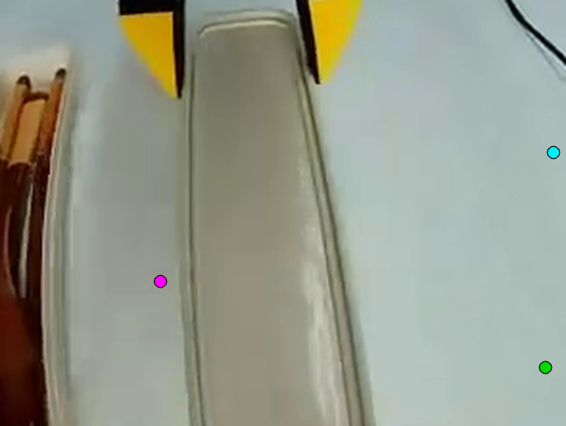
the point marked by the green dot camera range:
17 cm
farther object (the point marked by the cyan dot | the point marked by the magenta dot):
the point marked by the cyan dot
